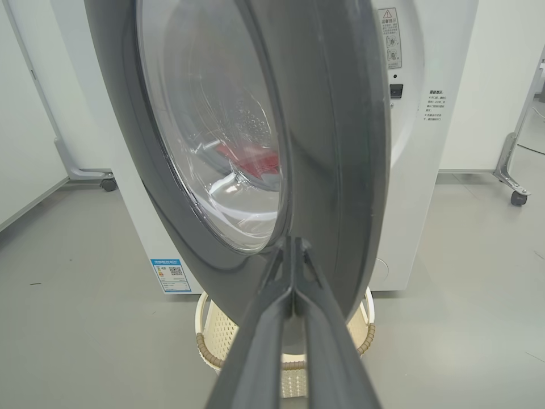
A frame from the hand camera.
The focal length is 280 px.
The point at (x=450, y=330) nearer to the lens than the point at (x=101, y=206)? Yes
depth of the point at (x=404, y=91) 0.421 m
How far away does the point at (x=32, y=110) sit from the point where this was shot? 1.058 m
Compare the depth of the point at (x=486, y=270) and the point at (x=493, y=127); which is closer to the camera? The point at (x=486, y=270)
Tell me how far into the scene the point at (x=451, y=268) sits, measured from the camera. 0.704 m
